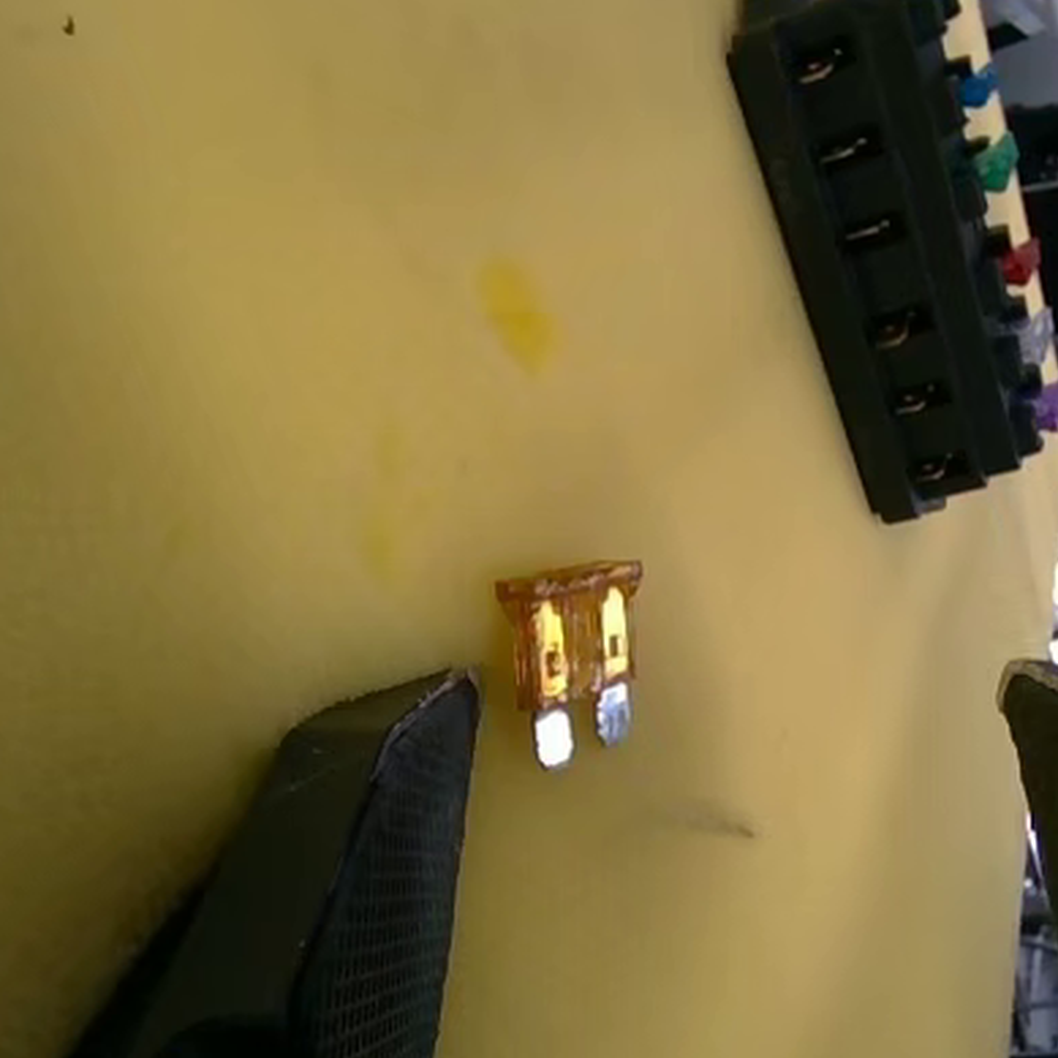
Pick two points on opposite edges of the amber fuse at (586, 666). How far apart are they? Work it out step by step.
Real span: about 1.8 cm
Edge pixels: (566, 569), (602, 743)
Span in pixels = sqrt((602 - 566)^2 + (743 - 569)^2) = 178 px
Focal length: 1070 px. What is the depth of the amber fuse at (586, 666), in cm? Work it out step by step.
Distance from the camera = focal length * real span / span in pixels = 1070 * 1.8 / 178 = 10.8 cm
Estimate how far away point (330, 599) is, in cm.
8.1
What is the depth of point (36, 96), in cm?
6.7
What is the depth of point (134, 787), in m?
0.066
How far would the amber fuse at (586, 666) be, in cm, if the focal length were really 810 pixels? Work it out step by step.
Distance from the camera = focal length * real span / span in pixels = 810 * 1.8 / 178 = 8.2 cm
